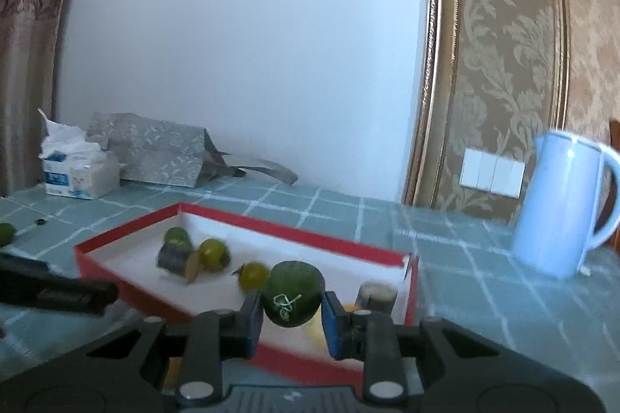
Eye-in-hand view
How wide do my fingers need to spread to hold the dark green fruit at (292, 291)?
I'd put it at 2.4 cm.

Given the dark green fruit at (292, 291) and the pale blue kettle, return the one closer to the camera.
Closer: the dark green fruit

